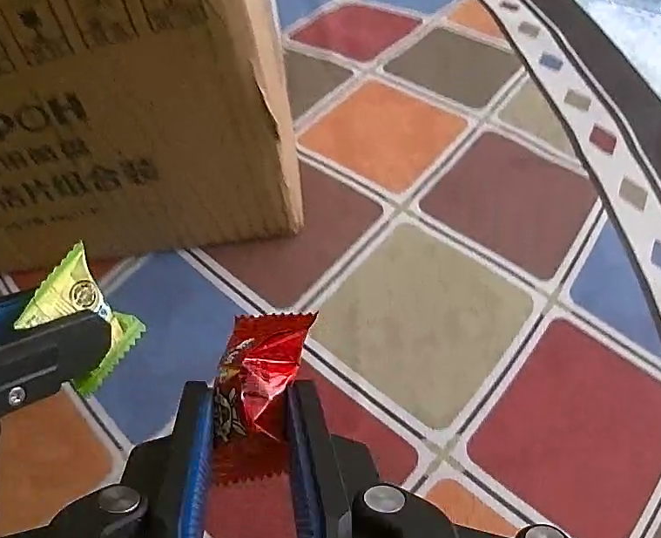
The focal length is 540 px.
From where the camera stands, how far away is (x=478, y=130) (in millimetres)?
260

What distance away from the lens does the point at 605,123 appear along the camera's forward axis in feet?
0.837

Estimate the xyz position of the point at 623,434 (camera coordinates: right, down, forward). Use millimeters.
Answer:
(105, 57, 163)

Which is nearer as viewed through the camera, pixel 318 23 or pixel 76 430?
pixel 76 430

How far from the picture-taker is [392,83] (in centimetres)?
29.1

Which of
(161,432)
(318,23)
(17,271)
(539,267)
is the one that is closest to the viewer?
(161,432)

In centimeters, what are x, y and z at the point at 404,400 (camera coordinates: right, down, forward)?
(2.6, 4.5, 18.1)

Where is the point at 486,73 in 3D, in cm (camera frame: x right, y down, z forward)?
(9.4, -11.1, 29.0)

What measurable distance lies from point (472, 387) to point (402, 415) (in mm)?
27

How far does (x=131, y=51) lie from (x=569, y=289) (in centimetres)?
18.0

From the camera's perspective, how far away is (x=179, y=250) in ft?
0.761

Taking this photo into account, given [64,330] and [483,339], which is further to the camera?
[483,339]

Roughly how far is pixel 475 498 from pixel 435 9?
31.4 centimetres

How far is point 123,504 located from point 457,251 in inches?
6.81

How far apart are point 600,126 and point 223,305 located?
213 millimetres

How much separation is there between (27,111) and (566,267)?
0.696 ft

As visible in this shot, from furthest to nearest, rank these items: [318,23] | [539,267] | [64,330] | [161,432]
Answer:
[318,23] > [539,267] > [161,432] > [64,330]

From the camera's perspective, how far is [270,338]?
0.123 metres

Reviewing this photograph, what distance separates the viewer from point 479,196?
0.765 ft

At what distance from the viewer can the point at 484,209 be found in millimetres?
228

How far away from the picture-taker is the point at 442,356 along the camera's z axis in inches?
7.48

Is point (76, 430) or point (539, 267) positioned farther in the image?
point (539, 267)

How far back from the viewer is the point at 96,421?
184 mm
